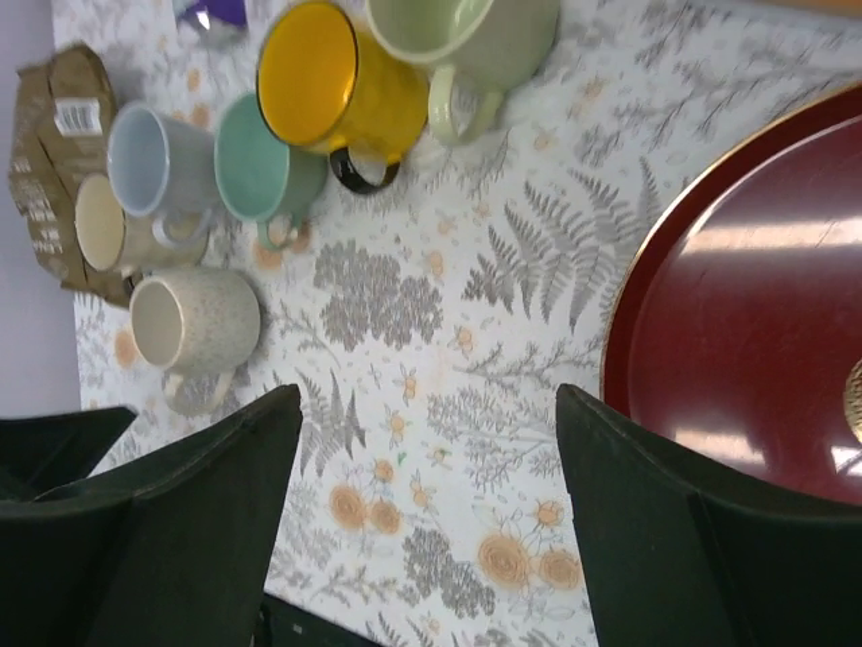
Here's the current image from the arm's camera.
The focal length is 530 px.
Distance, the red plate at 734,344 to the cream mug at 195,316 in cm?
38.2 cm.
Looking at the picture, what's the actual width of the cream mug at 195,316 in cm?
10.0 cm.
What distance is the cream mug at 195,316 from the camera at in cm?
42.6 cm.
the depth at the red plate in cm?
28.6 cm.
